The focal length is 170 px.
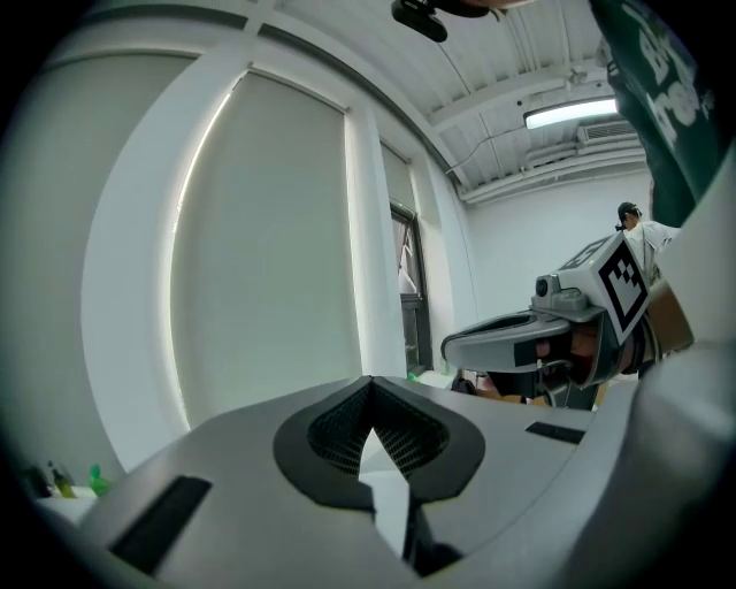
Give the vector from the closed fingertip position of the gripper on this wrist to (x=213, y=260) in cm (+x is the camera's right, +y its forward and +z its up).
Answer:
(-52.1, 34.0, 15.8)

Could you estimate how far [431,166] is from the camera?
1.345 metres

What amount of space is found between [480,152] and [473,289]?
1580 millimetres

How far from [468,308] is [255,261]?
173.7 centimetres

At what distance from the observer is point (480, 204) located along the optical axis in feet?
6.594

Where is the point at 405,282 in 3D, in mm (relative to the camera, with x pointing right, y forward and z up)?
(291, 1424, 84)

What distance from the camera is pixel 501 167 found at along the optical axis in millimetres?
1607

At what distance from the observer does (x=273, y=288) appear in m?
0.596

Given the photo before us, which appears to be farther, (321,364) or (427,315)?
(427,315)

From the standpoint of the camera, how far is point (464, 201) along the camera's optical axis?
78.46 inches

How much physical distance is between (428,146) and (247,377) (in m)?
2.212

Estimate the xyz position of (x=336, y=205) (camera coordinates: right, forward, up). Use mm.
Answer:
(-168, 800, 432)

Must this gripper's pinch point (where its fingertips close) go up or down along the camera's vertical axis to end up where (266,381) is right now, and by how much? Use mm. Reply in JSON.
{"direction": "down", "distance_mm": 284}

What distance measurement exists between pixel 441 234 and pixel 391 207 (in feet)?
1.427

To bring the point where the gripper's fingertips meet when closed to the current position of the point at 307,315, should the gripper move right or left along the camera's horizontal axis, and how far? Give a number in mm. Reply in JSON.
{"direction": "left", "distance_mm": 267}

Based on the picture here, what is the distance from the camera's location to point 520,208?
167.5 centimetres

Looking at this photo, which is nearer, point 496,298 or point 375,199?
point 375,199

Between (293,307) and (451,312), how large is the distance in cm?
110.8

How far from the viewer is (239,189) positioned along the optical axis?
0.497 m

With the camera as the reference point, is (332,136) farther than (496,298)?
No

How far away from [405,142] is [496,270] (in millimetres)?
1845

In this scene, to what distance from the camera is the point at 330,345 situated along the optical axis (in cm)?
76.8

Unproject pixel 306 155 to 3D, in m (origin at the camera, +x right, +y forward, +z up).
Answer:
(-0.308, 0.685, 0.661)

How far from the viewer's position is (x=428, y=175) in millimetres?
1279

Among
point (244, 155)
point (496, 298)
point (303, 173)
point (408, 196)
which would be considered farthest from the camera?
point (496, 298)

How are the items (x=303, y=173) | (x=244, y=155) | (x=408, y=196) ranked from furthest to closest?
(x=408, y=196), (x=303, y=173), (x=244, y=155)

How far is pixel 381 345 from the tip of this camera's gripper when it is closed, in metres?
0.691
